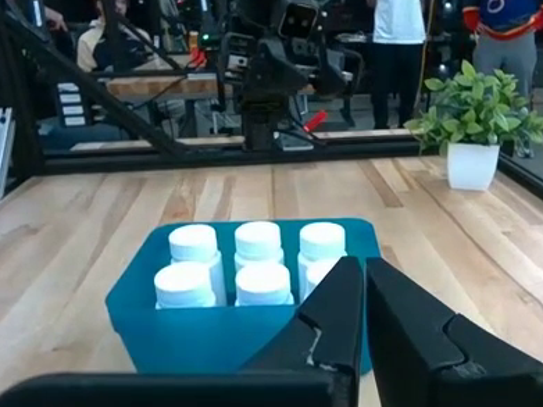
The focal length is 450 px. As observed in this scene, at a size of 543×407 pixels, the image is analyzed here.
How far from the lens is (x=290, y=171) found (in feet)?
2.347

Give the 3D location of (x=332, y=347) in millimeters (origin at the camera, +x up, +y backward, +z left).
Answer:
(-21, -64, -9)

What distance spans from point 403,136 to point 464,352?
2.471 feet

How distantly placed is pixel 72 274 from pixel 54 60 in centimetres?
40.3

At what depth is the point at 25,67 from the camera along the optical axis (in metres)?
0.721

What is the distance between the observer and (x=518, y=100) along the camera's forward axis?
0.569 meters

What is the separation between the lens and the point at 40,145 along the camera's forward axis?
75.4 centimetres

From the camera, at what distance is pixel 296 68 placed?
0.553 metres

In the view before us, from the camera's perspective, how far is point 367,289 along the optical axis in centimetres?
9.1

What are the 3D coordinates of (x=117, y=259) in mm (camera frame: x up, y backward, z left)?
(-58, -492, 158)

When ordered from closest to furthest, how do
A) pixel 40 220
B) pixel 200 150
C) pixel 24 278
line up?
pixel 24 278 < pixel 40 220 < pixel 200 150

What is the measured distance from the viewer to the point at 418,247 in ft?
1.534

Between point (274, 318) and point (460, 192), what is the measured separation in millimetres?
416

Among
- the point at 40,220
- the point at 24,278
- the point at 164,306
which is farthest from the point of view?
the point at 40,220

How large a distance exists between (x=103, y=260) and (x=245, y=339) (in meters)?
0.257

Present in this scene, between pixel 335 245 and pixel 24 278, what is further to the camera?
pixel 24 278

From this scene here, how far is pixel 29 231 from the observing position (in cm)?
57.0

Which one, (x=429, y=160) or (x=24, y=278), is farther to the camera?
(x=429, y=160)

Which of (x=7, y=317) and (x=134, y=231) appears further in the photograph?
(x=134, y=231)

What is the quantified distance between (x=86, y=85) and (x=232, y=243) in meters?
0.485

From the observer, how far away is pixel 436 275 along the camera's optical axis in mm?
414

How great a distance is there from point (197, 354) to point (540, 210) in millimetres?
456

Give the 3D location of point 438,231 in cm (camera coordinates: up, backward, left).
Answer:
(-3.2, -49.8, -19.0)
